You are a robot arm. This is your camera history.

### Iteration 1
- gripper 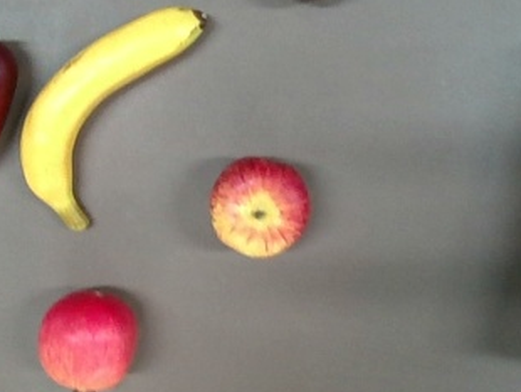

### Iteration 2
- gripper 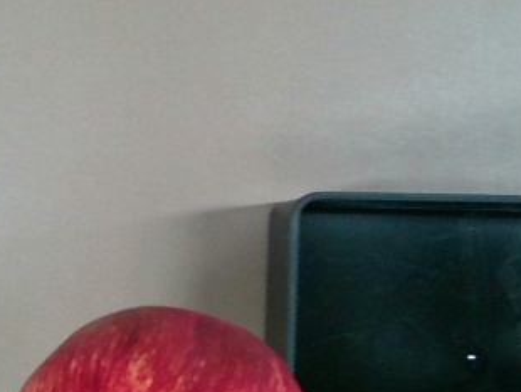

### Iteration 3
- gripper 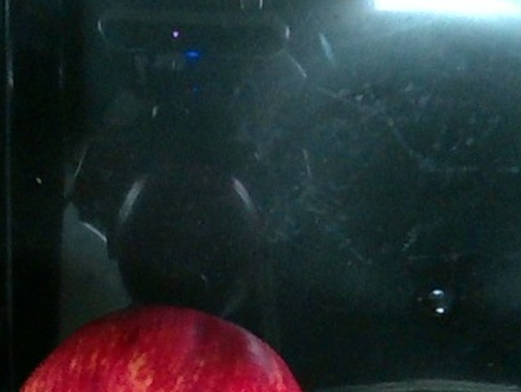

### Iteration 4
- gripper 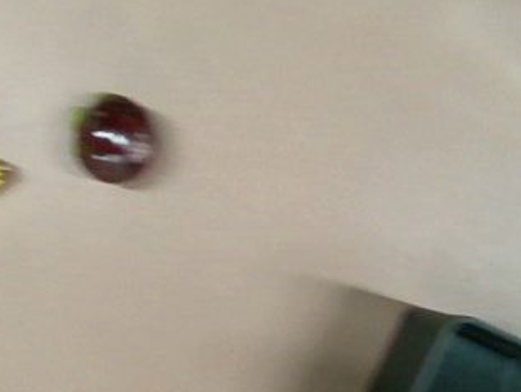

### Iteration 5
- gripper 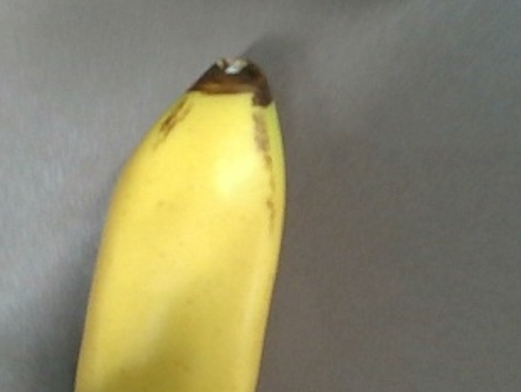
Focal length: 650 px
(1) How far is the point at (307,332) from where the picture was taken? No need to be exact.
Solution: Approx. 0.16 meters.
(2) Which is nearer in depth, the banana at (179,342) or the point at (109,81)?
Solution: The banana at (179,342).
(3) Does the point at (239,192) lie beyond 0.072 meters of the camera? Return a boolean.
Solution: True
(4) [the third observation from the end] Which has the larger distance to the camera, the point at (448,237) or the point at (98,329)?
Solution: The point at (448,237).
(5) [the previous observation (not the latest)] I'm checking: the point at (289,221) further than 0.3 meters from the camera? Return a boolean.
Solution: True
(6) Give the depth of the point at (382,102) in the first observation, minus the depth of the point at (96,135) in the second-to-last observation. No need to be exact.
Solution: 0.08 meters.
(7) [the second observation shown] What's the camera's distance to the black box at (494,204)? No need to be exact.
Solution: Approx. 0.40 meters.
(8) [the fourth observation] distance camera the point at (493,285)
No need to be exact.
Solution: Approx. 0.52 meters.
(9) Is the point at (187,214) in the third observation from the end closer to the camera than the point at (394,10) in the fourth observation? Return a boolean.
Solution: True
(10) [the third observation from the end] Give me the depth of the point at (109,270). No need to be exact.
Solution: Approx. 0.22 meters.
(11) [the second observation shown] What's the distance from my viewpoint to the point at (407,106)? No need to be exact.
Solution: Approx. 0.46 meters.
